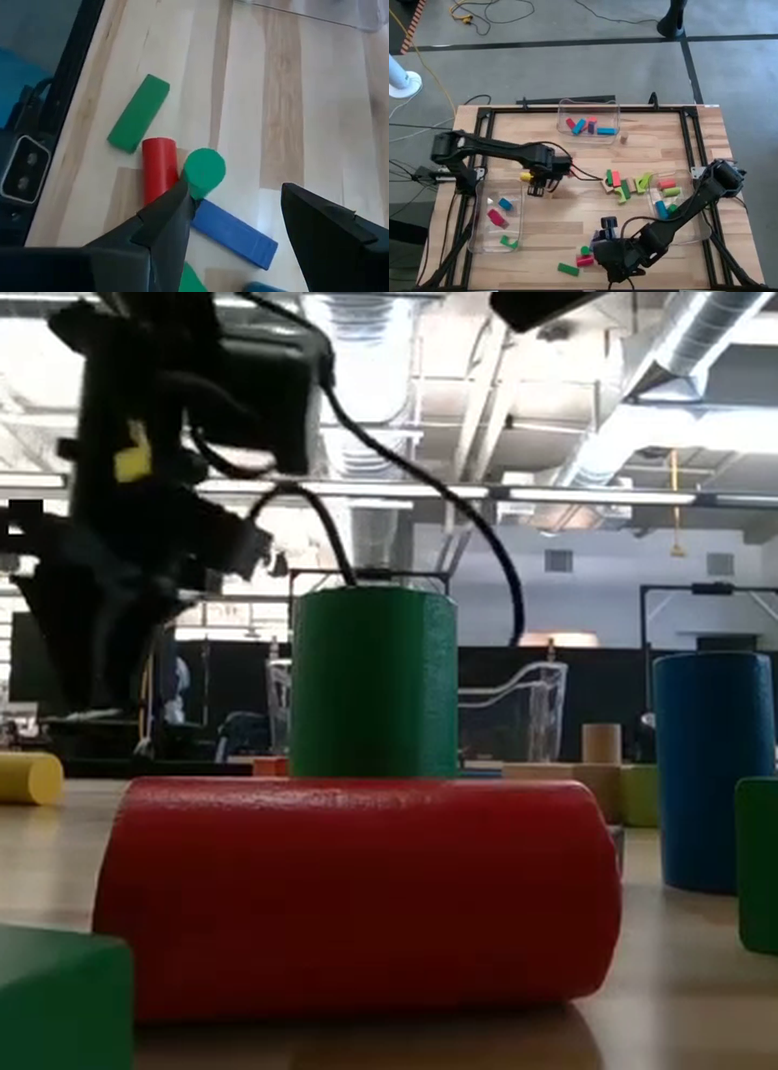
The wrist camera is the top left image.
### How much reach is still needed along the approach axis to get level with the blue bar at [233, 234]? Answer in cm. Just the number.
8.3

### What forward advance puts the fingertips level with the green bar at [138, 113]? Answer in cm. Just the number.
13.7

### Align with the green cylinder at [204, 169]: left or right?
left

### How far does the hand need to go straight ahead to be even with the red cylinder at [159, 166]? Answer in cm. Just the number.
9.7

### how far ahead of the gripper tips is the green cylinder at [204, 169] along its axis
Answer in cm. Just the number.
7.1

### does the tool need to go right to center on the red cylinder at [159, 166]
(Y/N)
N

### how much do we translate the arm in the plane normal to the approach direction to target the green bar at [138, 113]
Answer in cm. Just the number. Use signs: + is left and down.
[7.9, -0.1]

